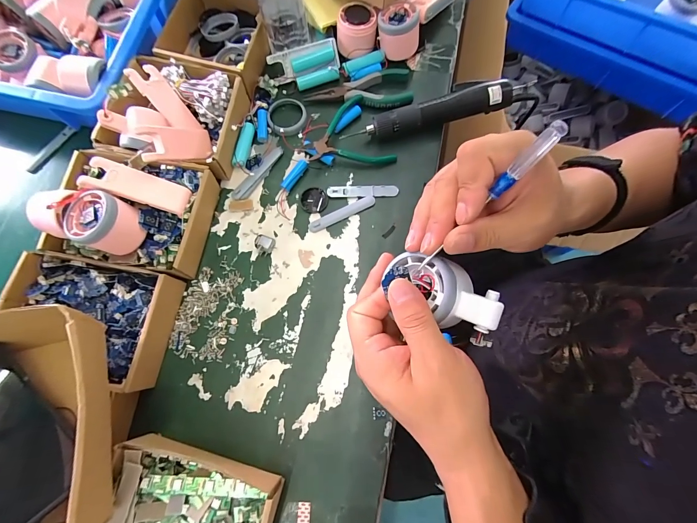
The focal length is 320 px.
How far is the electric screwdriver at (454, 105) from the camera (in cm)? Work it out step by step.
Opposite edges: (350, 134), (531, 114)
Real size across the line of sight: about 25.4 cm
Apparent size = sqrt((531 - 350)^2 + (134 - 114)^2) = 182 px
Depth = focal length * real size / apparent size = 320 * 25.4 / 182 = 44.7 cm
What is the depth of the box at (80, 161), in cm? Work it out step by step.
Opposite edges: (60, 184), (214, 215)
Real size across the line of sight: about 18.9 cm
Apparent size = sqrt((214 - 60)^2 + (215 - 184)^2) = 157 px
Depth = focal length * real size / apparent size = 320 * 18.9 / 157 = 38.5 cm
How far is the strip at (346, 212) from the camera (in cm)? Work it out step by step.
Opposite edges: (308, 230), (375, 198)
Real size across the line of sight: about 9.9 cm
Apparent size = sqrt((375 - 308)^2 + (230 - 198)^2) = 74 px
Depth = focal length * real size / apparent size = 320 * 9.9 / 74 = 42.8 cm
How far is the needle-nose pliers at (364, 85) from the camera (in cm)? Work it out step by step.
Opposite edges: (306, 95), (407, 80)
Real size across the line of sight: about 15.2 cm
Apparent size = sqrt((407 - 306)^2 + (95 - 80)^2) = 102 px
Depth = focal length * real size / apparent size = 320 * 15.2 / 102 = 47.7 cm
